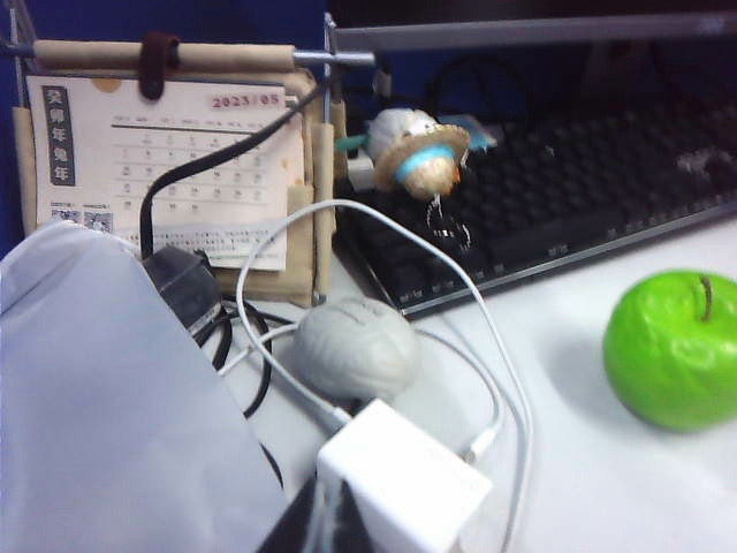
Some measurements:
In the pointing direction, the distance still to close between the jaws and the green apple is 15 cm.
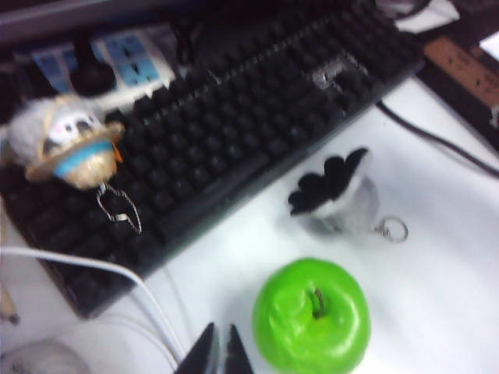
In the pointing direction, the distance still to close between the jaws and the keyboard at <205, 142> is 23 cm.
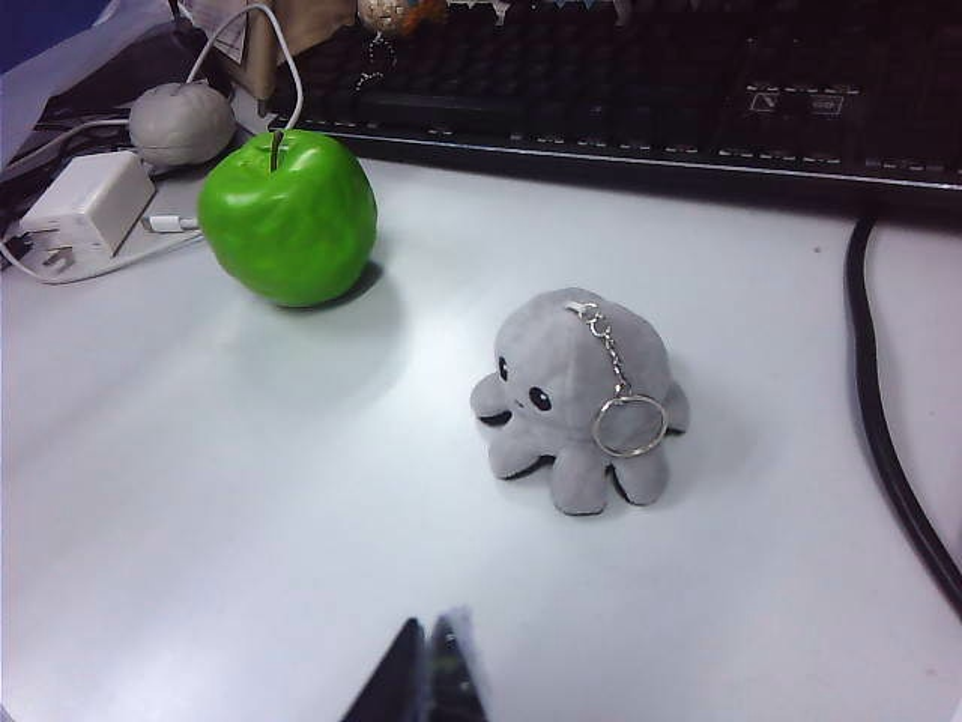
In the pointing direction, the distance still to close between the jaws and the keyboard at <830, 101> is 29 cm.
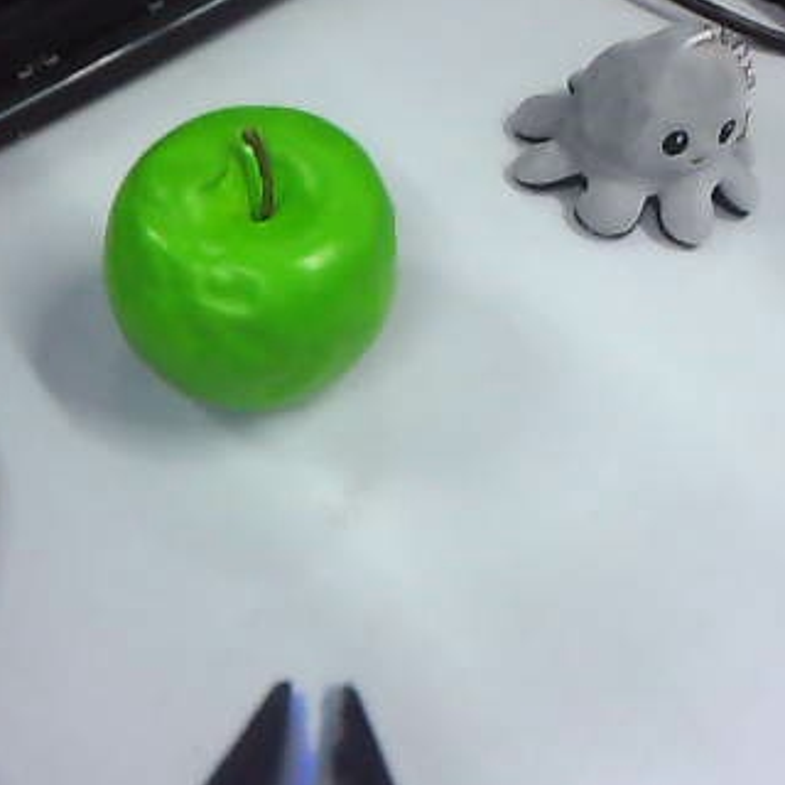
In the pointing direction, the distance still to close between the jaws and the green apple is 19 cm.
